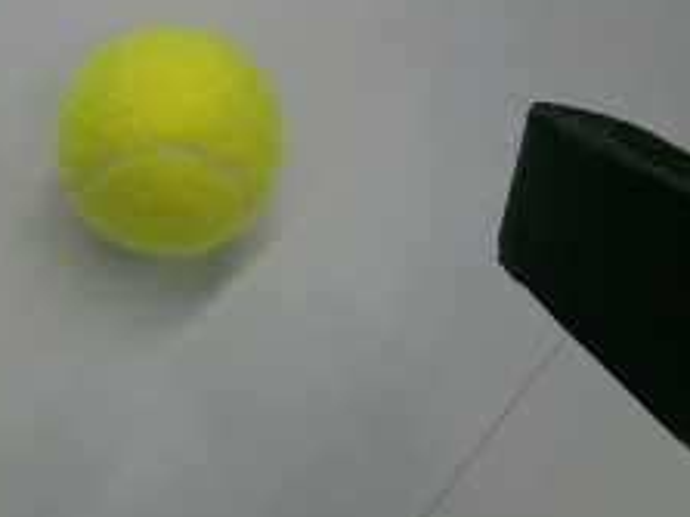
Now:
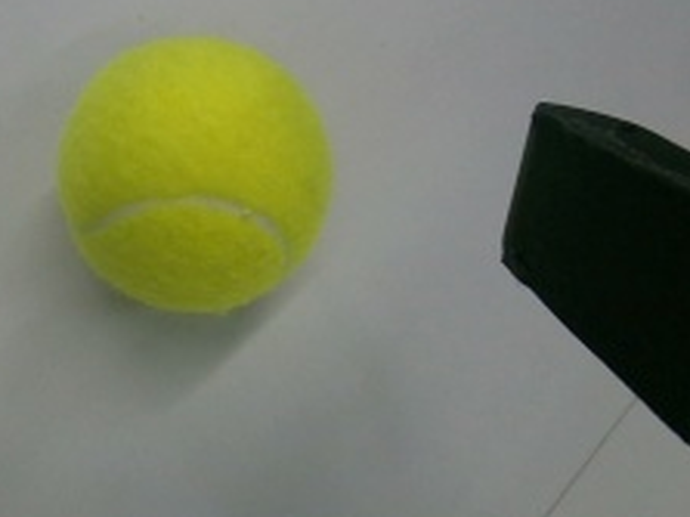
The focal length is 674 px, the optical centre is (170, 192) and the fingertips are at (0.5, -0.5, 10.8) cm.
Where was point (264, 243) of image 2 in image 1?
[224, 185]
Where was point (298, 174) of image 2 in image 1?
[249, 129]
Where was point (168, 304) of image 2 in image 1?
[151, 247]
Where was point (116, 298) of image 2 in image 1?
[107, 249]
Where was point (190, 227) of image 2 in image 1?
[162, 174]
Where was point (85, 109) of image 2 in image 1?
[75, 89]
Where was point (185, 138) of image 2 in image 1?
[154, 102]
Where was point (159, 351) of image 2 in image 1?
[148, 295]
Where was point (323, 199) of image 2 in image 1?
[274, 152]
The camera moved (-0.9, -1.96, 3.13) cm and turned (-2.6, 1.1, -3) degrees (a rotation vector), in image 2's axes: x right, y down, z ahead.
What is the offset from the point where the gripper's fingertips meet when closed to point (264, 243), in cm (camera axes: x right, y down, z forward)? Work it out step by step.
In image 1: (224, 185)
Lens distortion: small
Without the rotation = (224, 185) rotated by (2.6, -1.1, 3) degrees = (212, 157)
Parallax in y = 157 - 243 = -86 px
Pixels from centre = 157 - 192 = -35 px
Depth = (focal length * move down - pixels from centre * move ahead) / parallax = (674 * (-1.96) - (-35) * 3.13) / (-86) = (-1321.04 - (-109.55)) / (-86) = -1211.49 / (-86) = 14.1 cm
Right of the camera = (x - centre x) * depth / focal length = (264 - 170) * 14.1 / 674 = 2.0 cm
Down from the camera = (y - centre y) * depth / focal length = (243 - 192) * 14.1 / 674 = 1.1 cm
From the fingertips = (right, down, depth) - fingertips = (2.0, 1.1, 14.1) - (0.5, -0.5, 10.8) = (1.5, 1.6, 3.3) cm
Is that point where the fingertips would close? no
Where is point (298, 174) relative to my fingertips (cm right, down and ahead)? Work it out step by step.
In image 1: (249, 129)
Lens distortion: small
Without the rotation = (249, 129) rotated by (2.6, -1.1, 3) degrees = (240, 102)
Parallax in y = 102 - 174 = -72 px
Pixels from centre = 102 - 192 = -90 px
Depth = (focal length * move down - pixels from centre * move ahead) / parallax = (674 * (-1.96) - (-90) * 3.13) / (-72) = (-1321.04 - (-281.7)) / (-72) = -1039.34 / (-72) = 14.4 cm
Right of the camera = (x - centre x) * depth / focal length = (298 - 170) * 14.4 / 674 = 2.7 cm
Down from the camera = (y - centre y) * depth / focal length = (174 - 192) * 14.4 / 674 = -0.4 cm
From the fingertips = (right, down, depth) - fingertips = (2.7, -0.4, 14.4) - (0.5, -0.5, 10.8) = (2.2, 0.1, 3.6) cm
Is that point where the fingertips would close? no
